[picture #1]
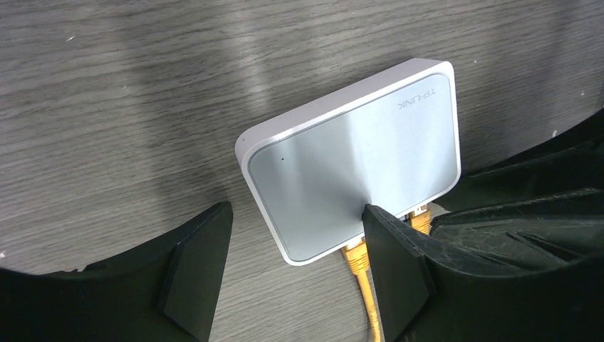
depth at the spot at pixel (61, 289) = 0.045 m.
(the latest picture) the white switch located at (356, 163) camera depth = 0.139 m.
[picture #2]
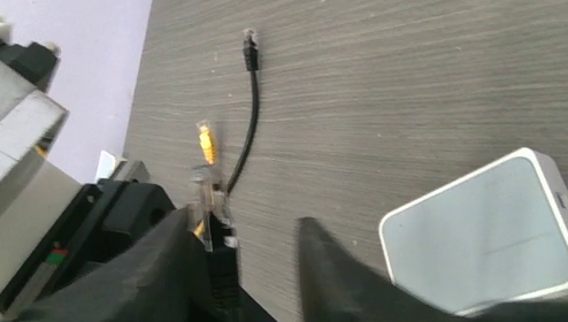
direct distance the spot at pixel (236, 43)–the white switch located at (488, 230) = 0.361 m.
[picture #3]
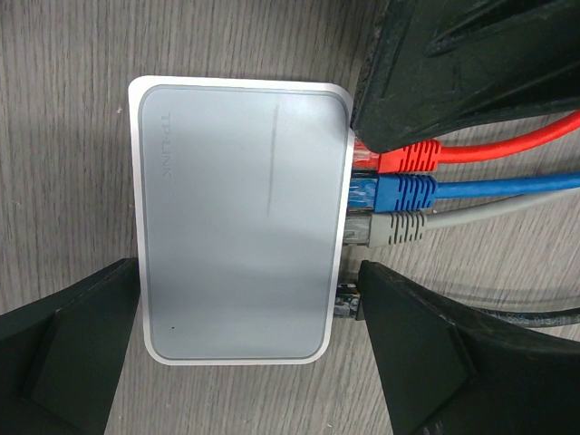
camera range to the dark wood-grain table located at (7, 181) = 0.134 m.
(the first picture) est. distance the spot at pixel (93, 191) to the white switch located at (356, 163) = 0.114 m.
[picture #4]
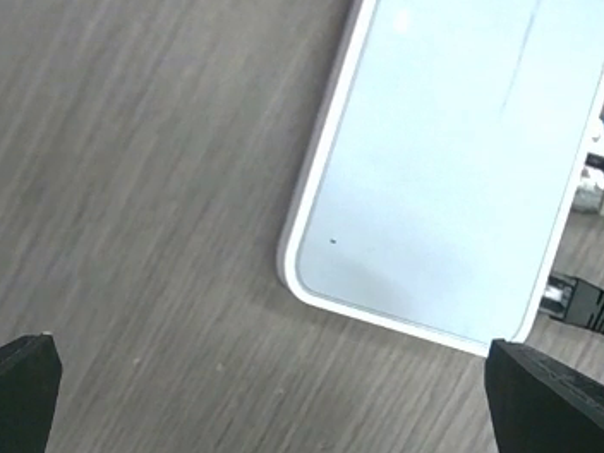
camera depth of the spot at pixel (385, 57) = 0.190 m.
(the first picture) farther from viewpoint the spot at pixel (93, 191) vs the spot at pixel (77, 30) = The spot at pixel (93, 191).
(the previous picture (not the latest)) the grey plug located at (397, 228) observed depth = 0.146 m.
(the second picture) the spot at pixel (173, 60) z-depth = 0.667 m.
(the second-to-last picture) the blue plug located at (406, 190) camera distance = 0.140 m.
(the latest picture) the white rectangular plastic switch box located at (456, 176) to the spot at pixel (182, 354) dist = 0.090 m.
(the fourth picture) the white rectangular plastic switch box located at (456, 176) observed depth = 0.194 m.
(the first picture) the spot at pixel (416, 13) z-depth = 0.144 m.
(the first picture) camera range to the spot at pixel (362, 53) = 0.143 m.
